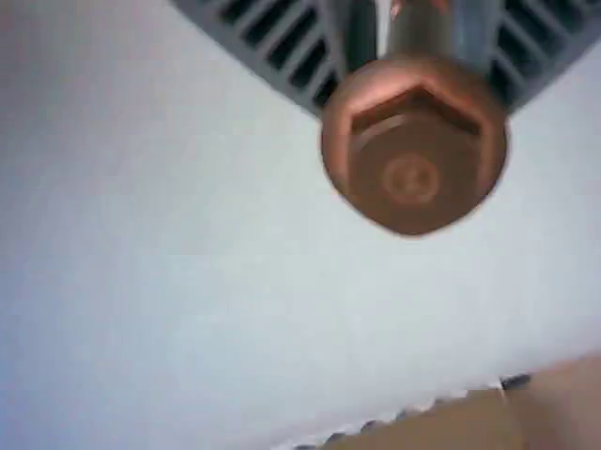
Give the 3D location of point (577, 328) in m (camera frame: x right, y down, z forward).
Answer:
(0.200, 0.076, 0.298)

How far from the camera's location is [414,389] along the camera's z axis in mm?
294

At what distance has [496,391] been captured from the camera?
29.1cm

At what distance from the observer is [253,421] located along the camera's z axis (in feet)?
0.969

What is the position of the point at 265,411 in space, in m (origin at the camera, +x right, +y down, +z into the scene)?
(-0.017, 0.133, 0.297)

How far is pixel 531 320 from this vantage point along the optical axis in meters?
0.301

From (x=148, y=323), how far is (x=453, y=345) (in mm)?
220

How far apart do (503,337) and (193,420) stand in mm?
224

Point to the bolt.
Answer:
(413, 155)

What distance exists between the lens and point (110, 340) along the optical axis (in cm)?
31.6

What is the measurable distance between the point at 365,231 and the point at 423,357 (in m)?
0.099

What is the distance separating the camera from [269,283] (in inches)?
12.65

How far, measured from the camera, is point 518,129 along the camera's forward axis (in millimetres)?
342

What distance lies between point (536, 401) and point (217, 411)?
21.7cm

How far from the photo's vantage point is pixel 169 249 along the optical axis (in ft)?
1.093
